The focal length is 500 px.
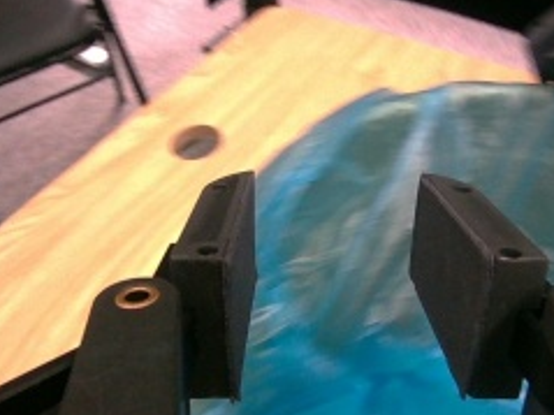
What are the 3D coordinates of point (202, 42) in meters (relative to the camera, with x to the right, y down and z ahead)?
(-0.249, -0.555, 1.694)

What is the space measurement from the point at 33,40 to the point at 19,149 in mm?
568

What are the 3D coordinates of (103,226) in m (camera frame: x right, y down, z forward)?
(-0.148, 0.016, 0.433)

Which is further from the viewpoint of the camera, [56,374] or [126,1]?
[126,1]

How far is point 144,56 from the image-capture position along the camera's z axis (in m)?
1.676

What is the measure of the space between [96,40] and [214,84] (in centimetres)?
60.8

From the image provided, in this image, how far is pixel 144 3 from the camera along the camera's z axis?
1.907 metres

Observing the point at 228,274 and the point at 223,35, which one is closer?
the point at 228,274

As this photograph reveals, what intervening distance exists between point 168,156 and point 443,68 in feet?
0.980

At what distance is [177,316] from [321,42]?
0.551m

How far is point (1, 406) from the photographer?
0.209 feet

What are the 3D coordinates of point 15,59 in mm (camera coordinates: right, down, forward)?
(-496, -282, 959)

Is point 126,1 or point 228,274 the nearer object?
point 228,274

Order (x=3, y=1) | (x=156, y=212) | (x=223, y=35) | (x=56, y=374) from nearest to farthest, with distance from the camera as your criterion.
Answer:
1. (x=56, y=374)
2. (x=156, y=212)
3. (x=3, y=1)
4. (x=223, y=35)

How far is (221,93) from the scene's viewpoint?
534 mm

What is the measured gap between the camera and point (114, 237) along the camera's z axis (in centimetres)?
42.3

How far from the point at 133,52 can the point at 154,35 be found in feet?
0.351

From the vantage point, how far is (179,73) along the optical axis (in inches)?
62.89

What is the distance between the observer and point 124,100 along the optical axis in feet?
4.981

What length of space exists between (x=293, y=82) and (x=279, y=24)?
4.70 inches

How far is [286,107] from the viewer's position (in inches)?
20.02

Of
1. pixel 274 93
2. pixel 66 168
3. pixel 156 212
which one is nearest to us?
pixel 156 212

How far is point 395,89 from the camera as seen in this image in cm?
50.8
